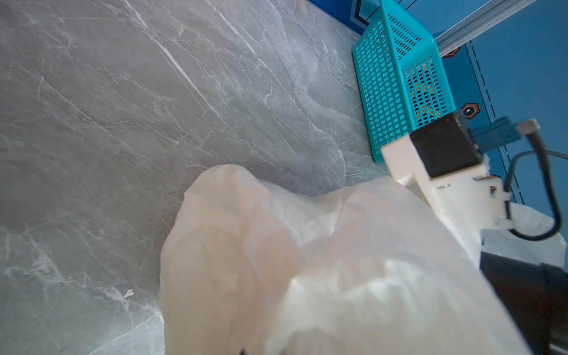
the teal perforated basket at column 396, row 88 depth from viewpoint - 0.39 metres
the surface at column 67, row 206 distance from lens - 0.18 metres
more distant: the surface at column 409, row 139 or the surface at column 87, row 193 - The surface at column 87, row 193
